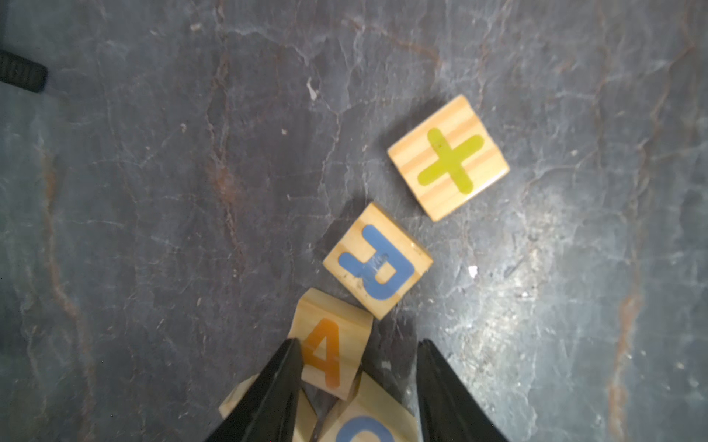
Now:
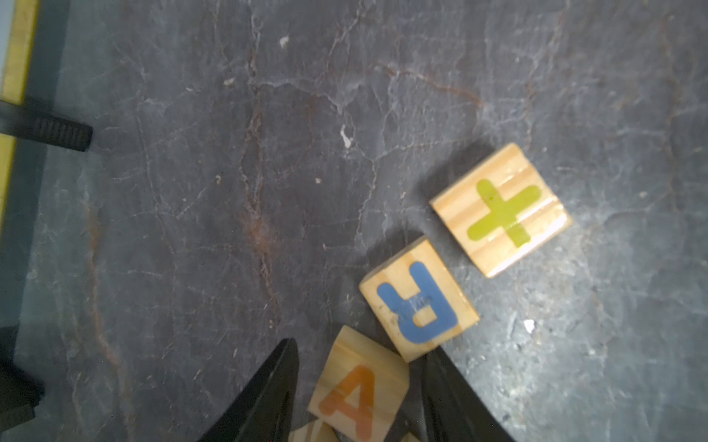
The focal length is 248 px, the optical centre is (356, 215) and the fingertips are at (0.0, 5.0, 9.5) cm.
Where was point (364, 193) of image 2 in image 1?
[328, 146]
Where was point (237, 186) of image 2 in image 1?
[202, 135]
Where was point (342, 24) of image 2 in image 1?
out of view
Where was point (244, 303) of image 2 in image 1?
[208, 252]
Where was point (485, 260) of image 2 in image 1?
[432, 204]
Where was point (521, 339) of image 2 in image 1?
[465, 283]
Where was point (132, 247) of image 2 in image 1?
[91, 196]
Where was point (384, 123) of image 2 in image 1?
[348, 77]
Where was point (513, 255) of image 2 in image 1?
[458, 200]
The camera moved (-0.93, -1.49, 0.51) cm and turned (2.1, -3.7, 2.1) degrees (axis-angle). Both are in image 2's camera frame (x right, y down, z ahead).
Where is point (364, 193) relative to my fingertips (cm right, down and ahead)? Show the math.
In image 1: (328, 146)
Lens distortion: small
Without the rotation = (328, 146) rotated by (-2.1, 3.7, -2.1) degrees = (342, 157)
Parallax in y = 157 - 193 = -36 px
Pixels from centre = 157 - 215 = -58 px
Depth = (focal length · move down - pixels from centre · move ahead) / parallax = (248 · (-1.49) - (-58) · 0.51) / (-36) = (-369.52 - (-29.58)) / (-36) = -339.94 / (-36) = 9.4 cm
Right of the camera = (x - centre x) · depth / focal length = (364 - 356) · 9.4 / 248 = 0.3 cm
Down from the camera = (y - centre y) · depth / focal length = (193 - 215) · 9.4 / 248 = -0.8 cm
From the fingertips = (right, down, depth) - fingertips = (0.3, -0.8, 9.4) - (0.0, 5.0, 9.5) = (0.3, -5.8, -0.1) cm
Between the fingers? no
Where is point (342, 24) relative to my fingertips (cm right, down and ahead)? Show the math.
In image 1: out of view, so can't triangulate
Estimated depth ≈ 9.9 cm
Right of the camera ≈ -0.6 cm
Down from the camera ≈ -7.2 cm
From the fingertips = (right, down, depth) - fingertips = (-0.6, -7.2, 9.9) - (0.0, 5.0, 9.5) = (-0.6, -12.2, 0.4) cm
Between the fingers? no
